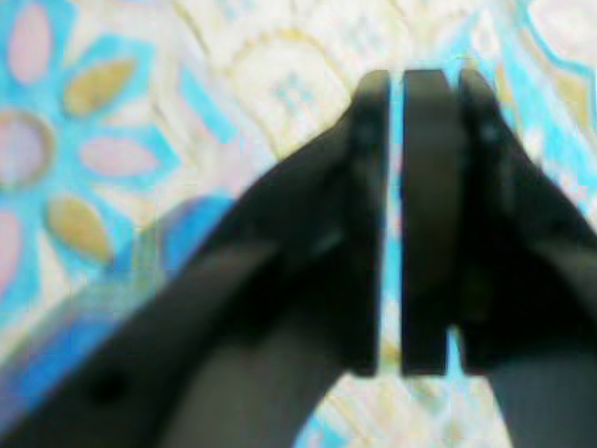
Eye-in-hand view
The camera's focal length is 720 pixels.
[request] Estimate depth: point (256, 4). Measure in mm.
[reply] Seen from the camera, point (256, 4) lies at a depth of 182 mm.
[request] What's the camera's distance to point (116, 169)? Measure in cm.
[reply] Point (116, 169) lies at roughly 16.6 cm from the camera.
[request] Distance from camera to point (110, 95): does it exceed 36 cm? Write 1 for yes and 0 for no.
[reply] 0
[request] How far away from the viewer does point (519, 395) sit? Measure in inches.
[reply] In camera coordinates, point (519, 395) has a depth of 3.5 in.
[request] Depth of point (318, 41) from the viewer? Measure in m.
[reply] The range from the camera to point (318, 41) is 0.187 m.
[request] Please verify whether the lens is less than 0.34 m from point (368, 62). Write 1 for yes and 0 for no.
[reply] 1
